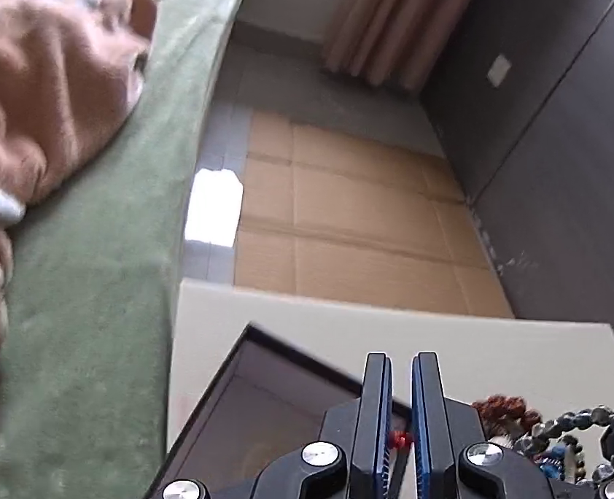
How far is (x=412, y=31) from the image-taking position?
143.0cm

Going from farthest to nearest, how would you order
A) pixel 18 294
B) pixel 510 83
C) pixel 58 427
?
pixel 510 83 → pixel 18 294 → pixel 58 427

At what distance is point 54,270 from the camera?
271mm

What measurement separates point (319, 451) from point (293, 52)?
170.8 centimetres

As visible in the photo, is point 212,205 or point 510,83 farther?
point 510,83

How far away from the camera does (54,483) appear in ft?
0.611

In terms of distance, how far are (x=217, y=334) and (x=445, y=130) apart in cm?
141.1

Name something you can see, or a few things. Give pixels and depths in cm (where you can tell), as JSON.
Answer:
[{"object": "open black box", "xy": [249, 385], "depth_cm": 26.3}, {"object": "red cord bracelet", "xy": [400, 440]}, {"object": "bed", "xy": [103, 217], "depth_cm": 31.5}]

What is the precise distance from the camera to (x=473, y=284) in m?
1.064

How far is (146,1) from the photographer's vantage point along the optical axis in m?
0.478

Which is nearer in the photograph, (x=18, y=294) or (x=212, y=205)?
(x=18, y=294)

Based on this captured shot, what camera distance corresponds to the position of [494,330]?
359 mm

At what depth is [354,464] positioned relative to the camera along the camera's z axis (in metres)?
0.077

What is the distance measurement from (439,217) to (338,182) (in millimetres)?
300

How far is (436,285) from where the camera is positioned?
102.6 centimetres

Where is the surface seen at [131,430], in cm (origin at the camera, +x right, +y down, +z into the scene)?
(-10.3, 9.9, 22.6)

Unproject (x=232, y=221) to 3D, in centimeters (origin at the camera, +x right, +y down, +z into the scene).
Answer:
(-16.4, -6.1, 98.1)

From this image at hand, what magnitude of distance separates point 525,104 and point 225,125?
0.839 m
